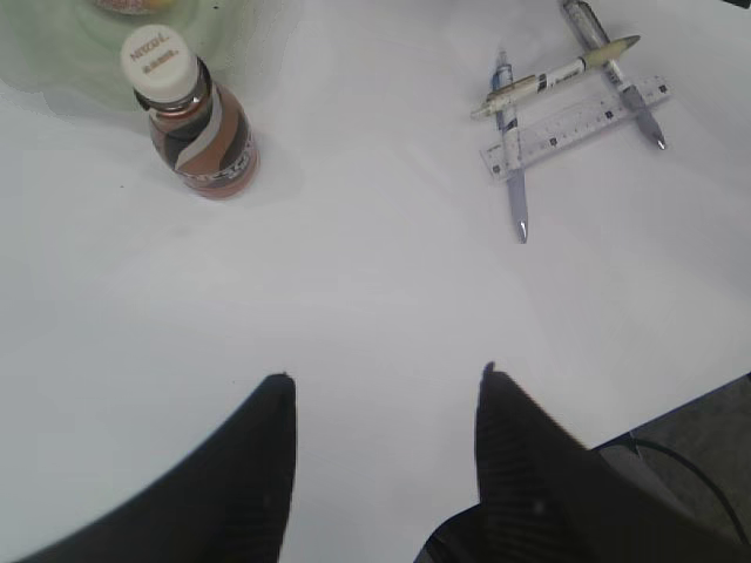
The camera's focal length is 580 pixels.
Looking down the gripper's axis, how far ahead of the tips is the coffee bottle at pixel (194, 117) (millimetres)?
201mm.
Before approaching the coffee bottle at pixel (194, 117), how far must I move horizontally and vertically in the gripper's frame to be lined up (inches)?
Left by 3.8in, then up by 1.4in.
